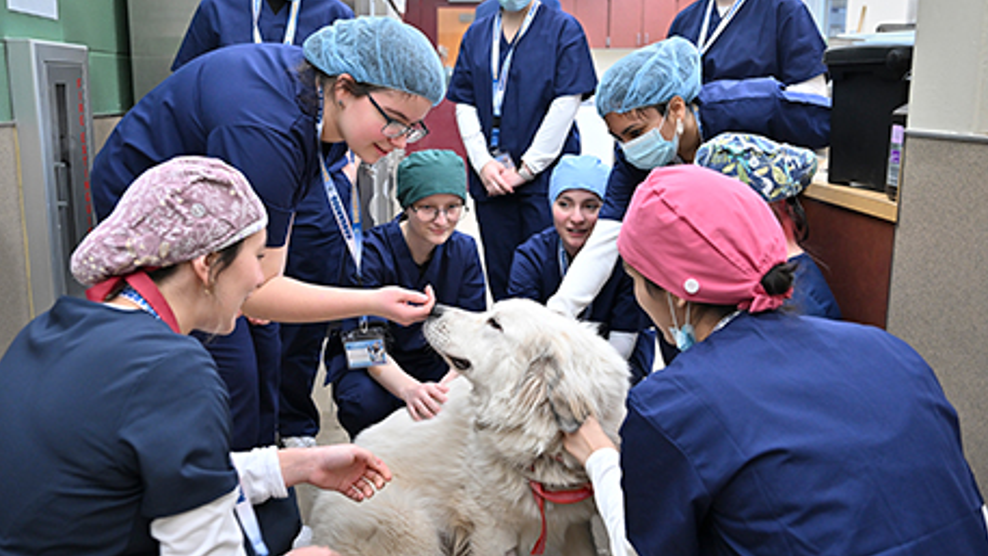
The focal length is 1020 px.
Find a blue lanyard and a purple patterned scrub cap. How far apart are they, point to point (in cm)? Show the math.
Blue lanyard: pixel (344, 219), depth ~ 238.5 cm
Purple patterned scrub cap: pixel (171, 219), depth ~ 142.2 cm
Difference across the image ~ 14.5 cm
Depth difference = 238.5 - 142.2 = 96.3 cm
Straight-line distance = sqrt(difference across the image**2 + depth difference**2) = sqrt(14.5**2 + 96.3**2) = 97.4 cm
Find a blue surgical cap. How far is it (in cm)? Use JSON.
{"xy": [379, 55], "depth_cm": 201.6}
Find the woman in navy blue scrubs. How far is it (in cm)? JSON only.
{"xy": [282, 161], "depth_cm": 197.0}
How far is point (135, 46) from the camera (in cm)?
294.8
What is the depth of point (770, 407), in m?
1.417
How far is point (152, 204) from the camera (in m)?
1.418
